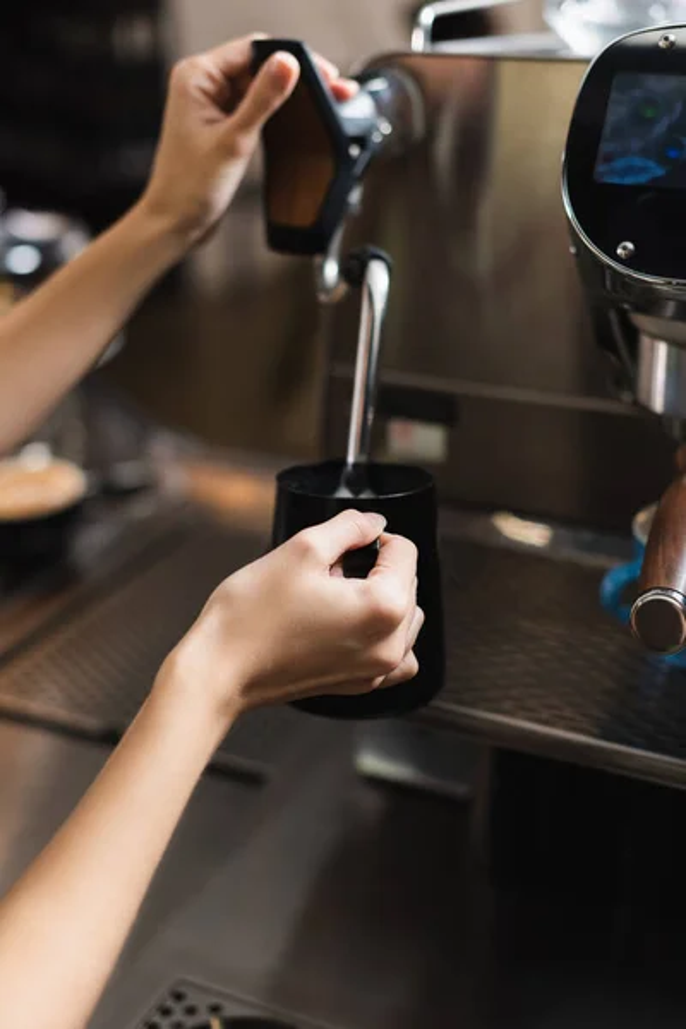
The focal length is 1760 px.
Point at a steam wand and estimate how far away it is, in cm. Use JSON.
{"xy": [366, 364], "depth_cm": 95.2}
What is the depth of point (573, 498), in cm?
121.6
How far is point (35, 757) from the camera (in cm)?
115.4
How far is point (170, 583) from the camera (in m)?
1.24
